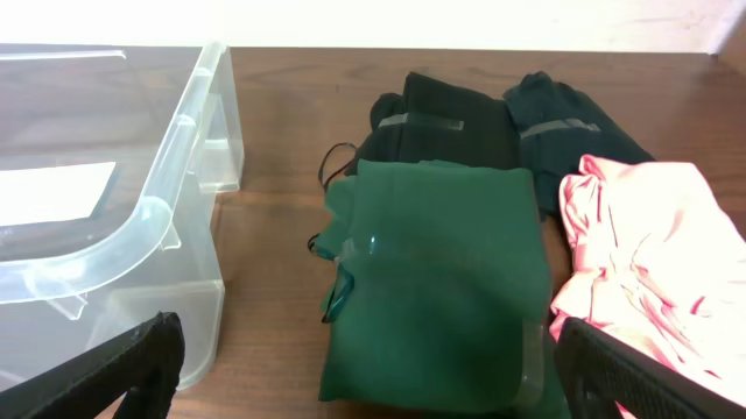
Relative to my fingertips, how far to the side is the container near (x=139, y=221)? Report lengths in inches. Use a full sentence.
Measured left/right from the fingertips, the container near (x=139, y=221) sits 3.4 in left.
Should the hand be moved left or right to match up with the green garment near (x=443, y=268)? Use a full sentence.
To center on the green garment near (x=443, y=268), the arm must translate right.
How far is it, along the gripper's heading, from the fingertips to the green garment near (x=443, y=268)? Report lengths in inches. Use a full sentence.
The approach-axis offset between the TCP and the green garment near (x=443, y=268) is 4.2 in.
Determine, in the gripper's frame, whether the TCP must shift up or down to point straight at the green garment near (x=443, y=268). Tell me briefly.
The gripper should go down.
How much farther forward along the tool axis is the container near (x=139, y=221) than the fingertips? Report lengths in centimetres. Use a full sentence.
Projected onto the approach axis, the distance from the fingertips to the container near (x=139, y=221) comes to 5.4 cm.
